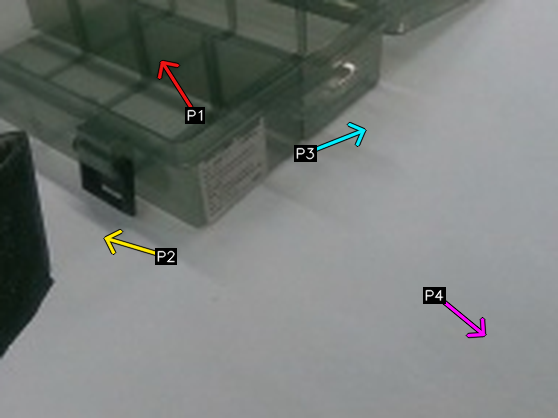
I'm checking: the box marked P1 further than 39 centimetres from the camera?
no
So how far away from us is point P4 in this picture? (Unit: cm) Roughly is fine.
~19 centimetres
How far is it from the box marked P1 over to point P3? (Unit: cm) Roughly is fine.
~10 centimetres
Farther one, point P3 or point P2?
point P3
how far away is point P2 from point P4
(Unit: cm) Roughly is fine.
~14 centimetres
